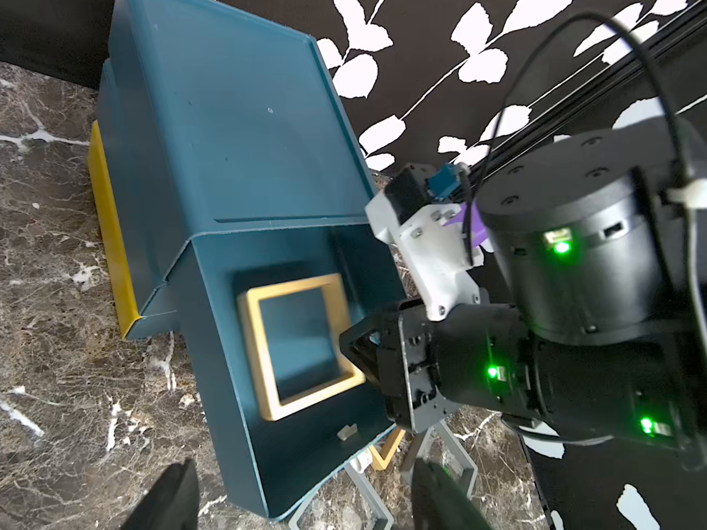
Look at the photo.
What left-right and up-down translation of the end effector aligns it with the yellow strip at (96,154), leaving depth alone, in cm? Left: 21.7 centimeters, then up: 1.6 centimeters.
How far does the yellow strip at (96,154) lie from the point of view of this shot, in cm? 37.4 centimeters.
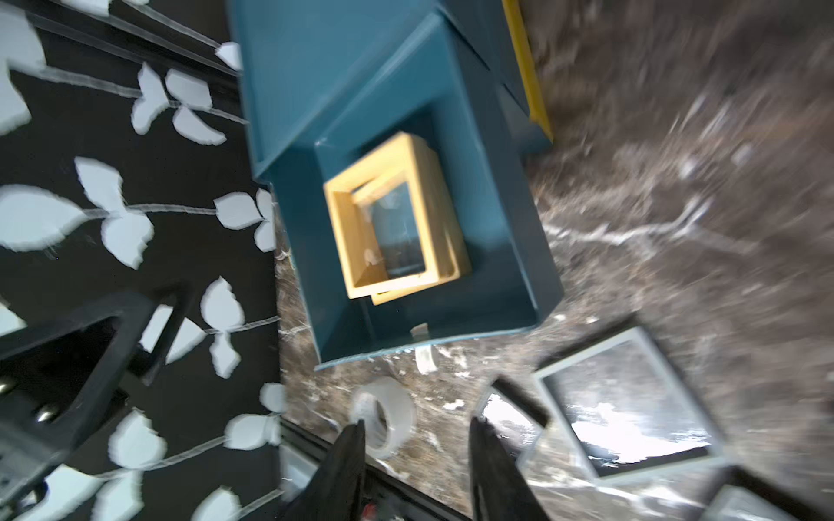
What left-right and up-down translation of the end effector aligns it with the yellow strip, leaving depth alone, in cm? Right: 11.2 centimeters, then up: 8.3 centimeters.
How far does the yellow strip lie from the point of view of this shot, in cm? 26.3 centimeters.
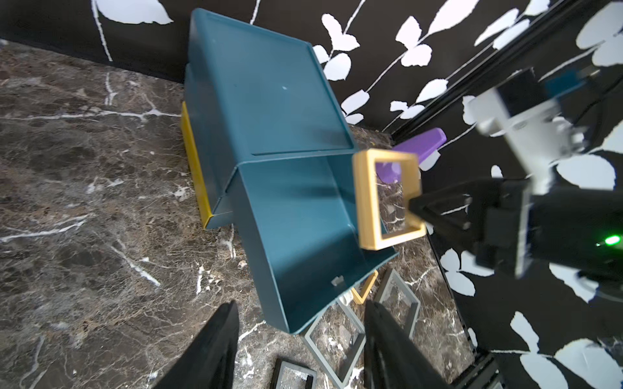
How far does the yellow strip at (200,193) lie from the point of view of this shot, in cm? 35.8 centimeters.
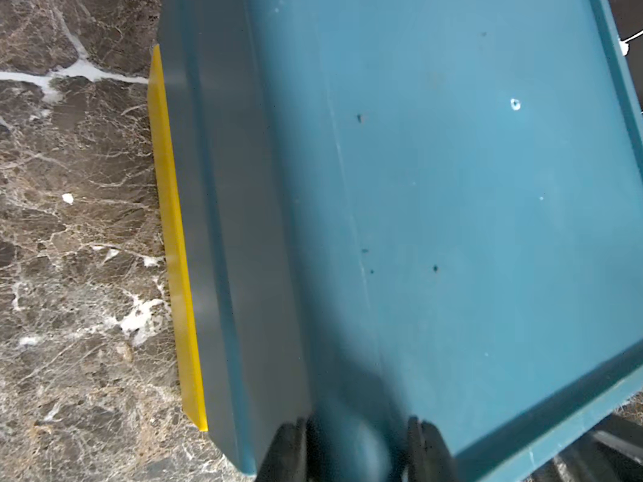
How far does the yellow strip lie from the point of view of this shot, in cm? 23.1 centimeters.
